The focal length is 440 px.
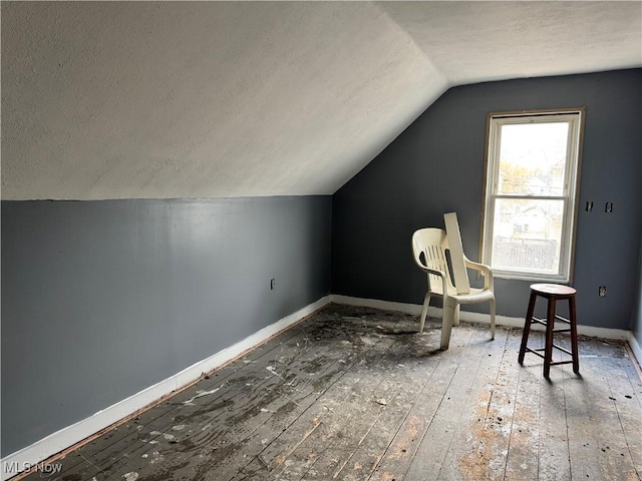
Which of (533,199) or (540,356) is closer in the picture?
(540,356)

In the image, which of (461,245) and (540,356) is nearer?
(540,356)

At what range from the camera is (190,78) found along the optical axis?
72.4 inches

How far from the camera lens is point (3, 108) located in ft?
4.72

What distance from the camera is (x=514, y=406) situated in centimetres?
262

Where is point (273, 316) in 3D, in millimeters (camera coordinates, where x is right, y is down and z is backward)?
(-417, 662, -3809)

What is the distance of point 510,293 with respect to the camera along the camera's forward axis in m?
4.14

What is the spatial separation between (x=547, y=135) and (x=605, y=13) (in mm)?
1588

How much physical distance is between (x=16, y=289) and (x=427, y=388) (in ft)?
7.73

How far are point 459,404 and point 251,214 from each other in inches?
78.8

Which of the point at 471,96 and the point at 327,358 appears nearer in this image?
the point at 327,358

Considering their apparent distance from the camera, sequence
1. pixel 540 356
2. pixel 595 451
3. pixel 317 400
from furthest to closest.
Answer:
1. pixel 540 356
2. pixel 317 400
3. pixel 595 451

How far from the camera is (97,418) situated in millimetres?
2244

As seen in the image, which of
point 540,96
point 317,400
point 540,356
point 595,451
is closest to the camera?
point 595,451

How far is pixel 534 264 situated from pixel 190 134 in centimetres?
334

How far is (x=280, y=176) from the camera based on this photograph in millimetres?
3406

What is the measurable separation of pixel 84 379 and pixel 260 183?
5.69 feet

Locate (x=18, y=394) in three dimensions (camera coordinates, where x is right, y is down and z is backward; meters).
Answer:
(-1.32, 0.67, -1.89)

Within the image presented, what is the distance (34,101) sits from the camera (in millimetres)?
1485

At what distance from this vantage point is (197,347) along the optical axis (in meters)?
2.93

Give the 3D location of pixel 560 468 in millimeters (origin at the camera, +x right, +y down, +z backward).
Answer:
(1117, 1066, -2033)

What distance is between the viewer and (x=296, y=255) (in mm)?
4164

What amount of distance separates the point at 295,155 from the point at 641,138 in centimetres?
289
